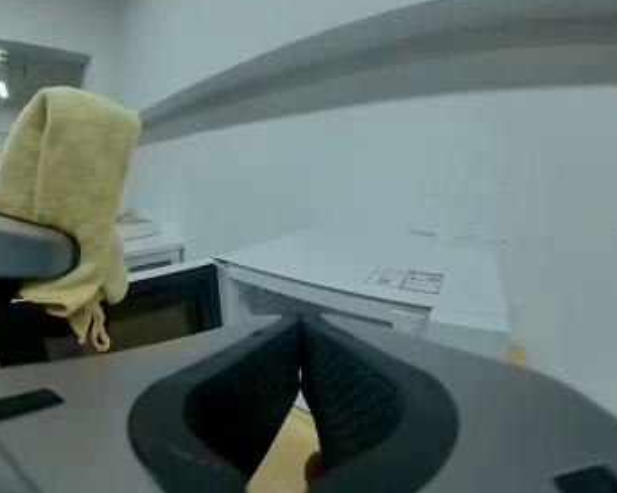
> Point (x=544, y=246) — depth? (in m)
0.496 m.
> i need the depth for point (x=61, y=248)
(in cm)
11.8 cm.
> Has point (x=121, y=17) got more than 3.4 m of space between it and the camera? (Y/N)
N.
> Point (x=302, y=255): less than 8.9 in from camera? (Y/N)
N.
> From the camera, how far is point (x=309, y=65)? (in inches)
28.4 in.
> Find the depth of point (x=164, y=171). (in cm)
140.1 cm.
